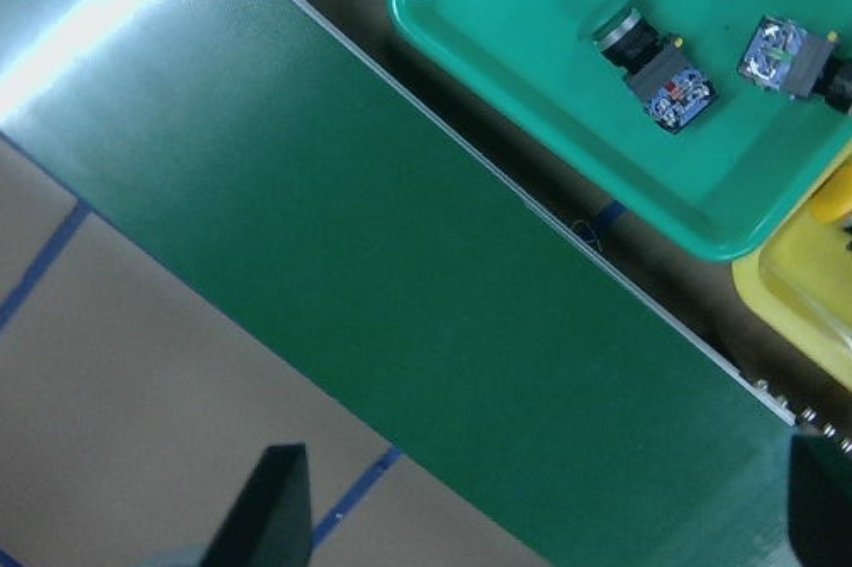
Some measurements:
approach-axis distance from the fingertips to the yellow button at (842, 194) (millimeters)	281
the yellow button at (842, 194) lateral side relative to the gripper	right
